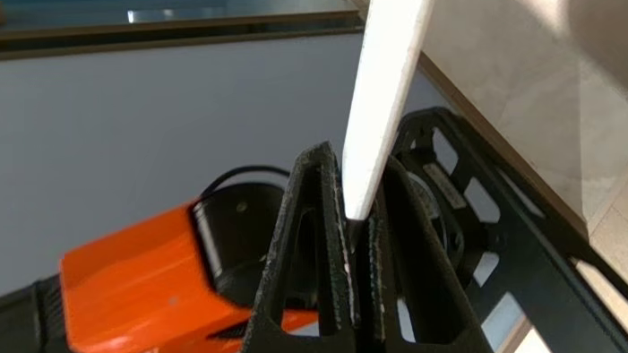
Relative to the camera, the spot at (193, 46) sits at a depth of 1278 millimeters.
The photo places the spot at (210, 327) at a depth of 314 millimeters.
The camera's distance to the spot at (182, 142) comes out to 1072 millimeters.
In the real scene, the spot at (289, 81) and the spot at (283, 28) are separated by 231 millimeters, point to point.
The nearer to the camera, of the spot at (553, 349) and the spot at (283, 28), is the spot at (553, 349).
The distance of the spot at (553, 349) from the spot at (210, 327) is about 180 millimeters.
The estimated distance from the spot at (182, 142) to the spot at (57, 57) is 335 millimeters.
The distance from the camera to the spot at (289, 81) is 1262 millimeters.
